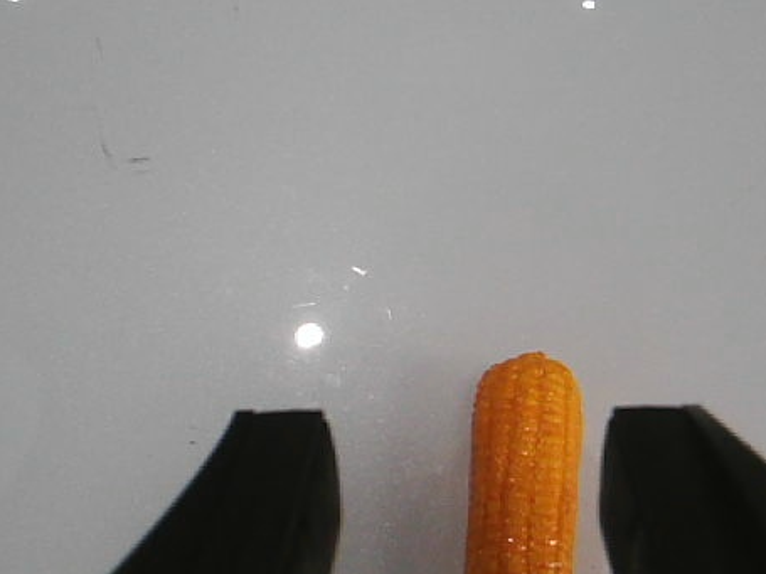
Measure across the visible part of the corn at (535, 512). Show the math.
Physical span: about 3.9 cm
Endpoints: (470, 509), (576, 515)
Apparent span = sqrt((576 - 470)^2 + (515 - 509)^2) = 106 px
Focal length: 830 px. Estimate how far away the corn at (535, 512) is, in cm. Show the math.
Depth = focal length * physical span / apparent span = 830 * 3.9 / 106 = 30.5 cm
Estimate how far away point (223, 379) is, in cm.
37.7
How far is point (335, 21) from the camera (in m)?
0.527
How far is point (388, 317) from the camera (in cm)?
39.6
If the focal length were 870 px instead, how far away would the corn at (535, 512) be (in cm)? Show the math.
Depth = focal length * physical span / apparent span = 870 * 3.9 / 106 = 32.0 cm
